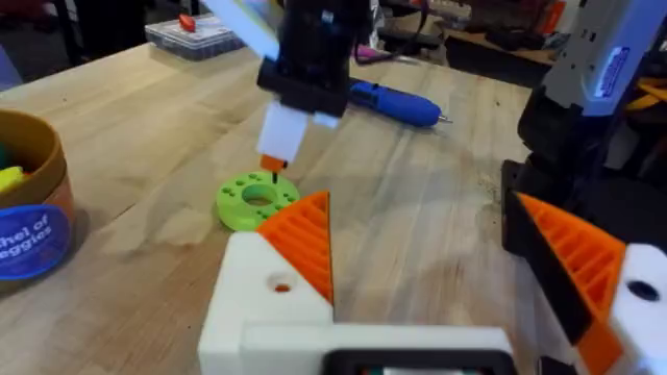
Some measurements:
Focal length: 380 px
<question>For this image, determine the depth of the point at (556, 285). In centimeters, please.</question>
<answer>It's about 13.9 cm away.</answer>
<question>Which object, the point at (649, 321) or the point at (211, 109), has more distance to the camera?</question>
<answer>I think the point at (211, 109).</answer>
<question>Depth estimate for the point at (220, 214), please. In centimeters, please.</question>
<answer>I'd say 38.4 cm.</answer>
<question>Estimate depth: the point at (299, 255). In centimeters, please.</question>
<answer>That's 17.1 cm.</answer>
<question>Let me know the depth of the point at (440, 60). In centimeters, please.</question>
<answer>It's roughly 146.2 cm from the lens.</answer>
<question>What depth does the camera see the point at (482, 346) at? In centimeters, please.</question>
<answer>Depth: 11.6 cm.</answer>
